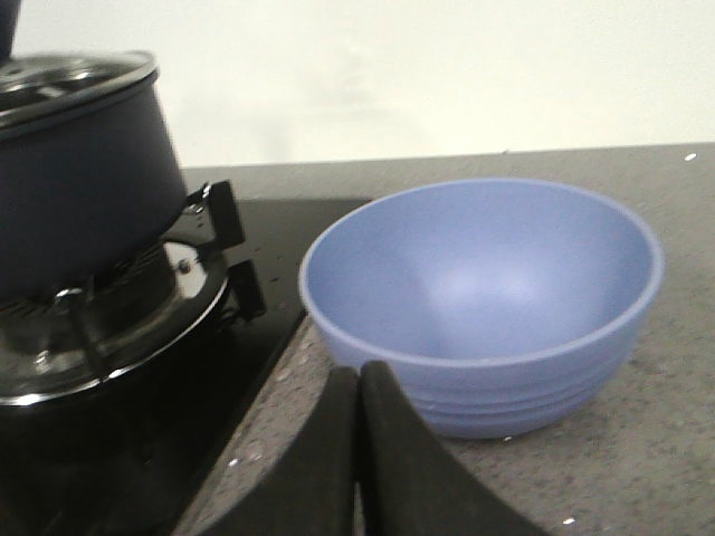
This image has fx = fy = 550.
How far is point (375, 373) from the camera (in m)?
0.106
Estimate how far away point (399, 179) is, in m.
0.501
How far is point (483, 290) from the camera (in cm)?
30.5
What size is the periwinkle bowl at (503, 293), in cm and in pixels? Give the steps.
Real size ≈ 12.3 cm
Opposite edges: (306, 308), (648, 308)
Size in the image = 648 − 306 = 342 px
